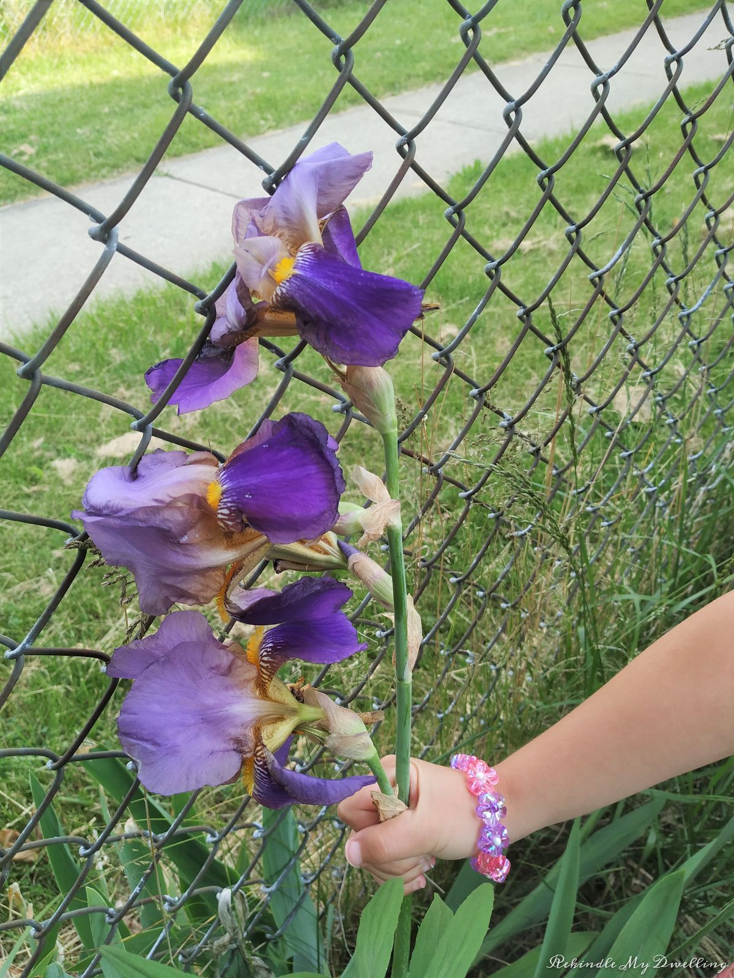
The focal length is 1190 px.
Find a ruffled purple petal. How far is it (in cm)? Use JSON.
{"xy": [164, 529], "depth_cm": 40.9}
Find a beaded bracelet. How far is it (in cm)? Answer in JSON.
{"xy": [487, 816], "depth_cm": 59.4}
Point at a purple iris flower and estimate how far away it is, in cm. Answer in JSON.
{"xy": [213, 510], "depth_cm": 41.8}
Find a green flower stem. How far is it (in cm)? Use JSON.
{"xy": [400, 630], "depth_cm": 45.3}
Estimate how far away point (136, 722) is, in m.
0.421
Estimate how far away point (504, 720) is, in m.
0.749
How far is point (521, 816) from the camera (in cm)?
61.4
